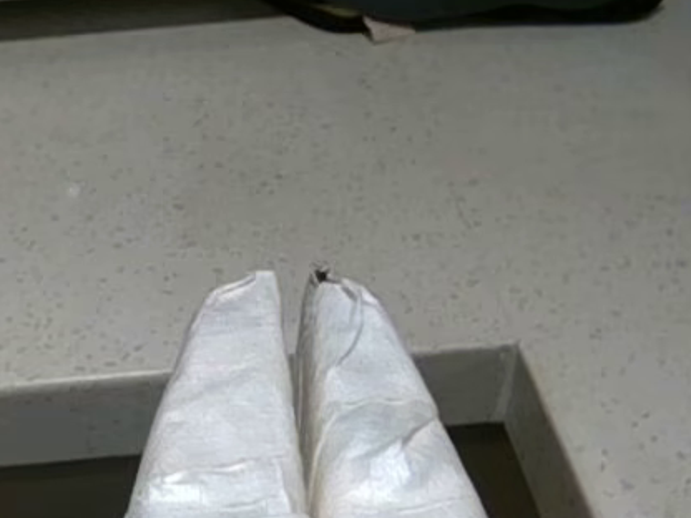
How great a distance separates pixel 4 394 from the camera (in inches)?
12.56

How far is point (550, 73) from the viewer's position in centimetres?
48.2

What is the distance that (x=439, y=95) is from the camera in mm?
467

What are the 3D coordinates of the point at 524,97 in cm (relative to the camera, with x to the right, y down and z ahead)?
(7.1, -6.6, 46.7)

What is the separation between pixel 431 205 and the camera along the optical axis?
40.8 centimetres

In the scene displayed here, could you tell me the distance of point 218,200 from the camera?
0.41m

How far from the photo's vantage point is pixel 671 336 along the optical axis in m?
0.36

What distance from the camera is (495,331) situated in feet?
1.17

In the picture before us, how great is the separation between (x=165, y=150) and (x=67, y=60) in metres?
0.09

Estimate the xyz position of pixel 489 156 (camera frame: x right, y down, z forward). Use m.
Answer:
(0.053, -0.039, 0.431)

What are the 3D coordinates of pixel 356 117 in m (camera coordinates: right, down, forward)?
(0.002, -0.058, 0.455)

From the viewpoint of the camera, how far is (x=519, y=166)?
42.7 cm

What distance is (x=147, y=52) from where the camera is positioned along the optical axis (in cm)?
49.6

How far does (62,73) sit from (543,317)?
248 mm

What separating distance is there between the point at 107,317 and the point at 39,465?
0.06 metres

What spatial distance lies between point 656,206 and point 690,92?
83 millimetres
